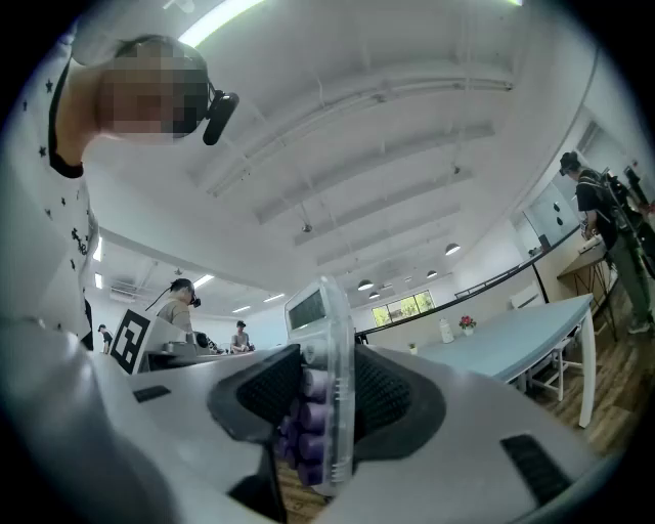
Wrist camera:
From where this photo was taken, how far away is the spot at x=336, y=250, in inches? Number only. 197.1
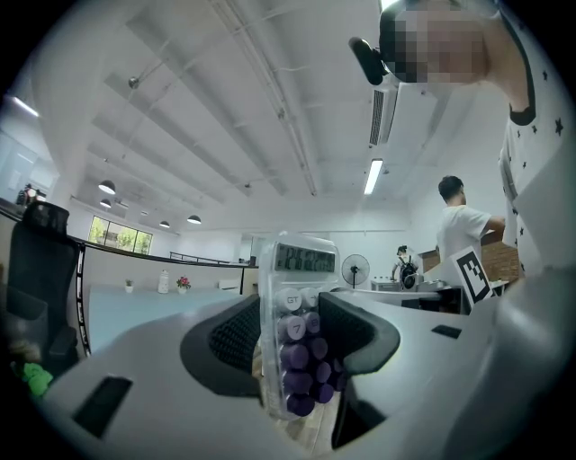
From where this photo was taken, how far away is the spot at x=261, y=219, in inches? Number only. 195.3
